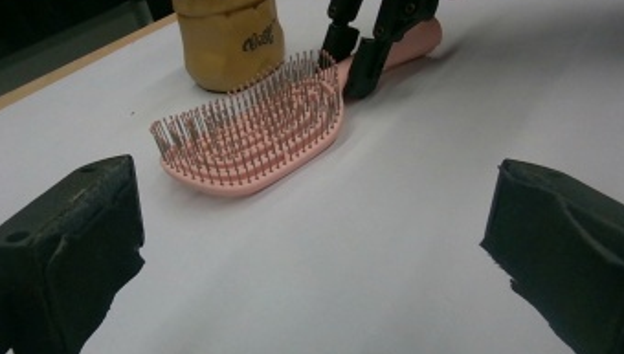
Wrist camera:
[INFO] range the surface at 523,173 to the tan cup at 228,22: 25.0 cm
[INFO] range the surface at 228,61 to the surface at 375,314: 21.7 cm
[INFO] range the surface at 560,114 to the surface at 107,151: 29.2 cm
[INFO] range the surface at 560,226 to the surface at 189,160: 18.9 cm
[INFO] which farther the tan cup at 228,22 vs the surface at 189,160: the tan cup at 228,22
